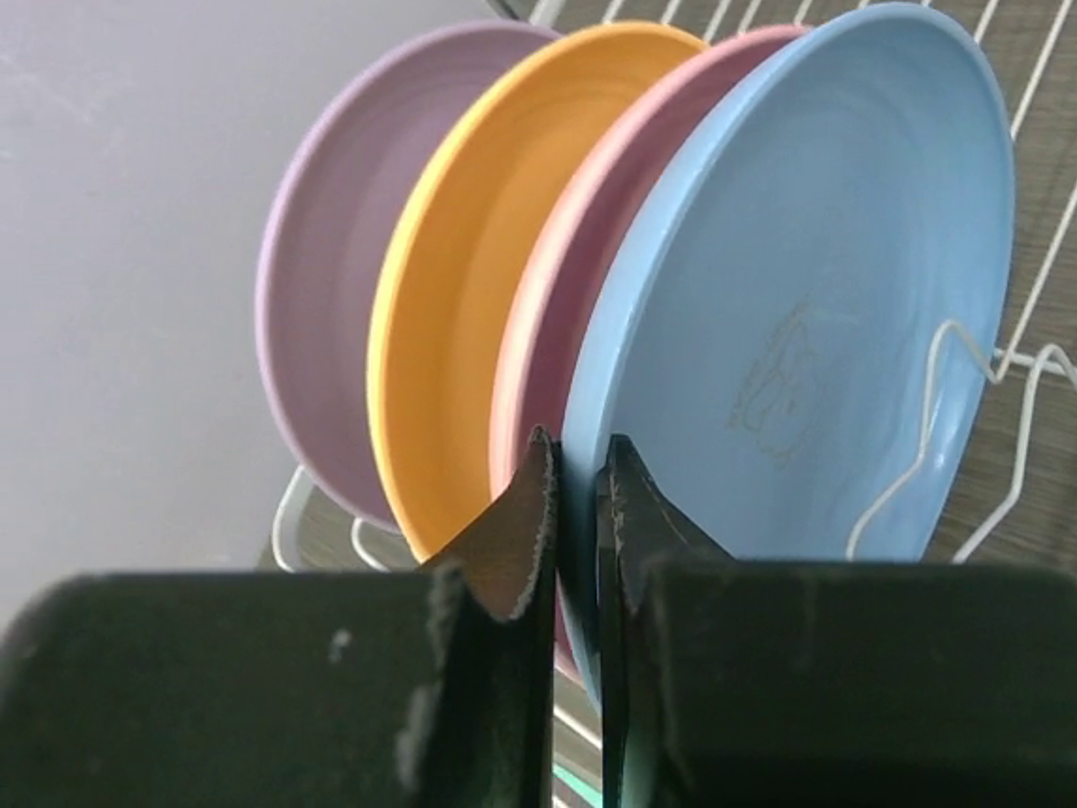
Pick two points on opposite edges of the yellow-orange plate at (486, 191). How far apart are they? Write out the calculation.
Actual span ≈ 14.1 cm
Edges: (384, 488), (601, 28)
Span in the image = √((601 - 384)² + (488 - 28)²) = 509 px
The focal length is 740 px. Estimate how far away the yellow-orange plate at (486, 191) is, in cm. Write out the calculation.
Distance from the camera = focal length × actual span / span in the image = 740 × 14.1 / 509 = 20.5 cm
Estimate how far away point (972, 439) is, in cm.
28.4
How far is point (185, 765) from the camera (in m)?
0.029
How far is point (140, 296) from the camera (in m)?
0.406
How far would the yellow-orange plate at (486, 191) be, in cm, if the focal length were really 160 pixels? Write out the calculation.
Distance from the camera = focal length × actual span / span in the image = 160 × 14.1 / 509 = 4.4 cm
